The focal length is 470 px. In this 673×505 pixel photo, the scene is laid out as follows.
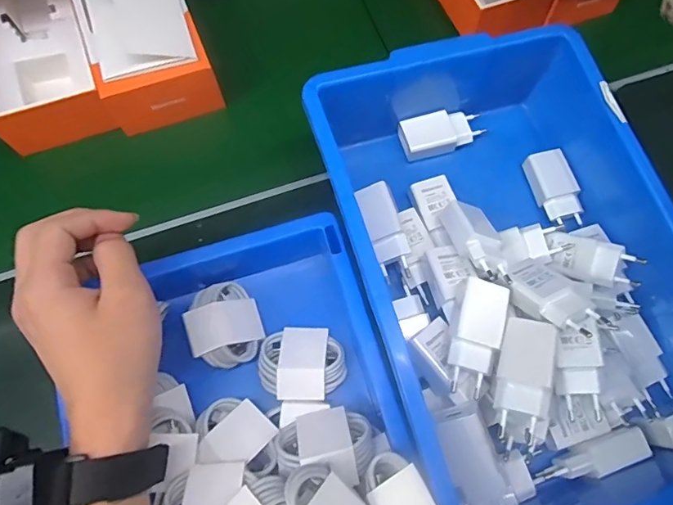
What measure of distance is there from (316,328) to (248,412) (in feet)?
0.260

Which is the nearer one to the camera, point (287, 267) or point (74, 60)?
point (287, 267)

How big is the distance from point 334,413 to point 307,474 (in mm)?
60

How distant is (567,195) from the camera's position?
0.411 metres

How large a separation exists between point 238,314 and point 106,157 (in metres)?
0.268

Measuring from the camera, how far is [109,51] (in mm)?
428

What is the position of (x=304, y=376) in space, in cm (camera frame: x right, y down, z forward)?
(-2.2, 9.3, 36.1)

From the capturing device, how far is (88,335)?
0.271 m

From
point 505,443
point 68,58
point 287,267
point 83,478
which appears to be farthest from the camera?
point 68,58

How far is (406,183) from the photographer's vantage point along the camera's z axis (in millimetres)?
437

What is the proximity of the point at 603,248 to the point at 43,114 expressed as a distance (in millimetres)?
492

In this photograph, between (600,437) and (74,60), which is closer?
(600,437)

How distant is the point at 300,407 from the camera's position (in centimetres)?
35.0

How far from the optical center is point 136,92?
0.442 metres

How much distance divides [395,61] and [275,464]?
31.4cm

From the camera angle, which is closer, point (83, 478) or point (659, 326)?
point (83, 478)

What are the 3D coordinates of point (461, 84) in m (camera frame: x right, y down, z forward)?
(0.123, -0.163, 0.444)

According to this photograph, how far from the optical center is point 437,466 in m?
0.285

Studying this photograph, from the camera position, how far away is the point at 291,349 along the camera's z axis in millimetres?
371

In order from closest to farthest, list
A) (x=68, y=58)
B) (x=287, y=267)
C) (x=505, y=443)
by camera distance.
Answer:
(x=505, y=443), (x=287, y=267), (x=68, y=58)

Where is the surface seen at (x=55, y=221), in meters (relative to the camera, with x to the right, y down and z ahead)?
(-0.163, -0.019, 0.295)

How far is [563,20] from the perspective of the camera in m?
0.505

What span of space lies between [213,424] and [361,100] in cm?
27.5
